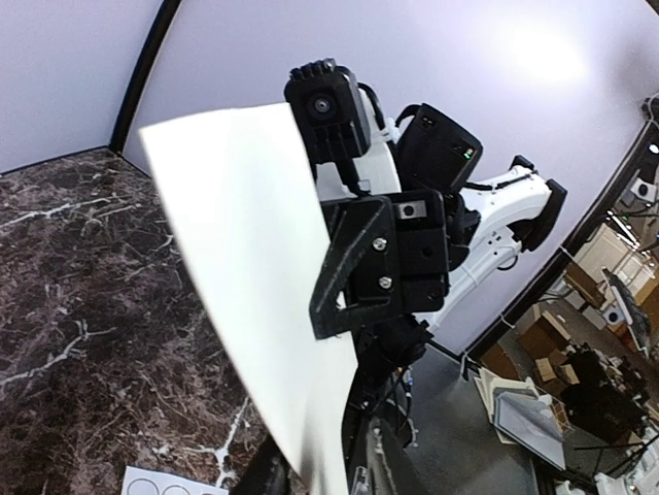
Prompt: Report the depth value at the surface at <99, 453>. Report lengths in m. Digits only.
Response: 0.267

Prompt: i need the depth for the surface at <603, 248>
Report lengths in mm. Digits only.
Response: 4300

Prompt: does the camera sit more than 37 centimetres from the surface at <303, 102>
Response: no

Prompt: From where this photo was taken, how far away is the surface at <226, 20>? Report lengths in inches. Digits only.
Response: 24.7

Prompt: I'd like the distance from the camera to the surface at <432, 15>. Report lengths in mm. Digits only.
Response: 538

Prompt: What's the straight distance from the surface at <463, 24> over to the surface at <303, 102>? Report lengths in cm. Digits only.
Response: 56.7

